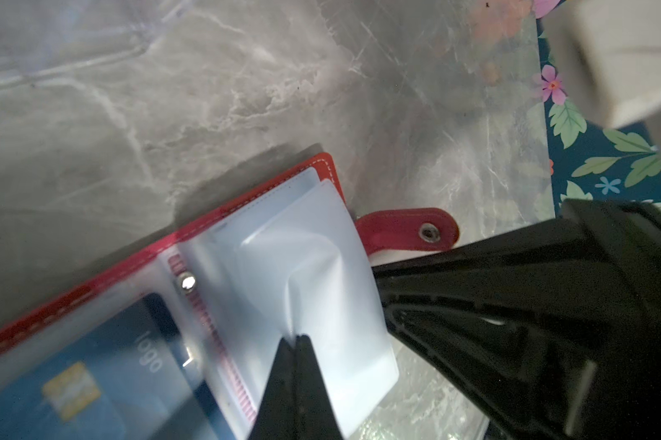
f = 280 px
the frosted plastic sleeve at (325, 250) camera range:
5 inches
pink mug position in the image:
Not in view
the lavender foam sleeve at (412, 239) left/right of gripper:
No lavender foam sleeve in this image
